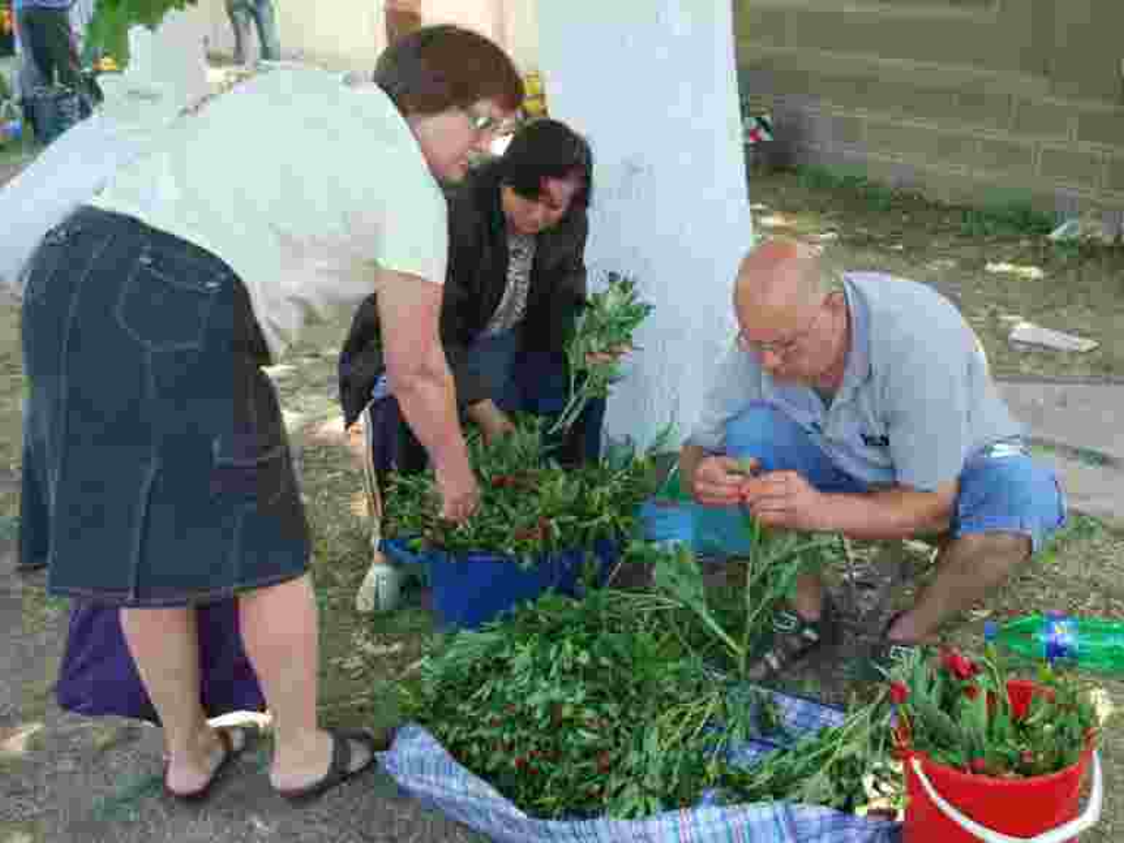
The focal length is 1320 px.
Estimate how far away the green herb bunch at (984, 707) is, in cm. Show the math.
Opposite edges: (892, 687), (1099, 722)
True span ≈ 37.0 cm
Span in the image = √((1099 − 892)² + (722 − 687)²) = 210 px
Distance from the camera = focal length × true span / span in the image = 1320 × 37.0 / 210 = 232.6 cm
